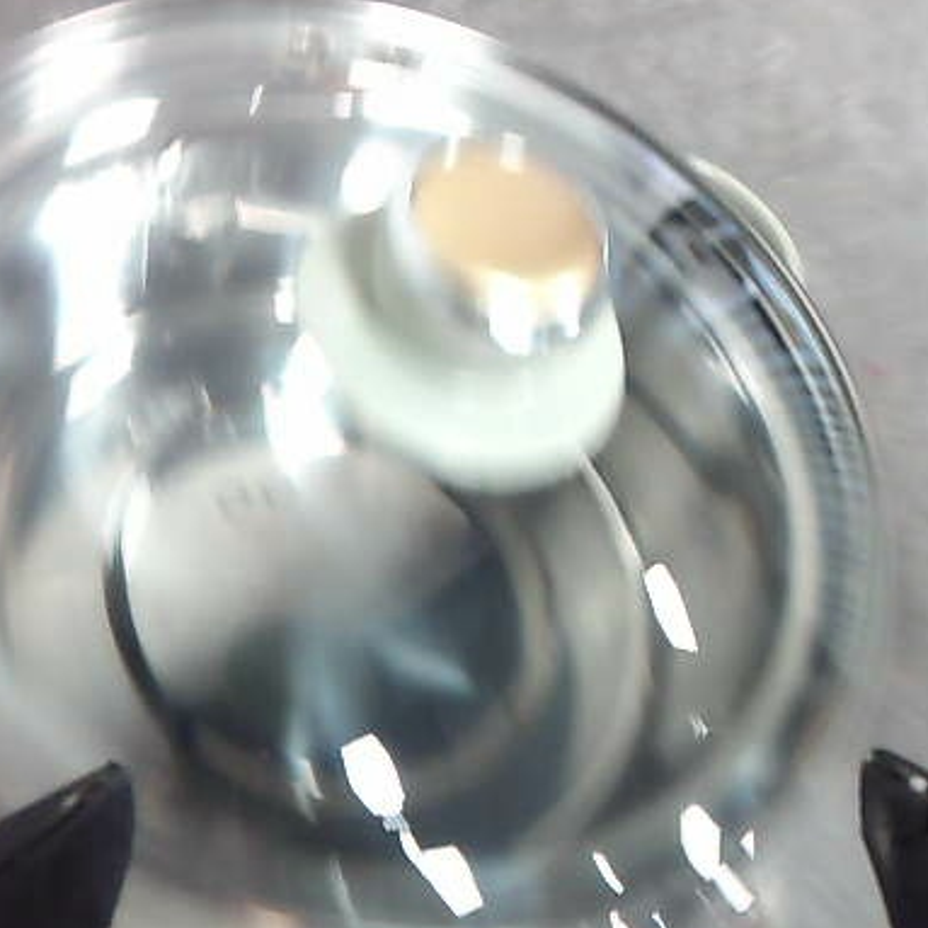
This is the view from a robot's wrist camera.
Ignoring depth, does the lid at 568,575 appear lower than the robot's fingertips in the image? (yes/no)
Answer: No.
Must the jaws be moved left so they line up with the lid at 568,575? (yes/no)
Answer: No.
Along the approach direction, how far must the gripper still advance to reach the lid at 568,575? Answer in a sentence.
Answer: Looking down the gripper's axis, the fingertips are behind the lid at 568,575 by 23.0 centimeters.
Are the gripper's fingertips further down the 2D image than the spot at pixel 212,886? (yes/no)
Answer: No.
